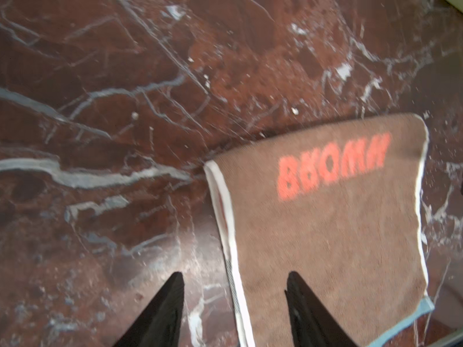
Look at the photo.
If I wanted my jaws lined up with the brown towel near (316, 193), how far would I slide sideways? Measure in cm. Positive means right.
8.2
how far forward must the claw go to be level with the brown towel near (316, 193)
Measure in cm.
10.2
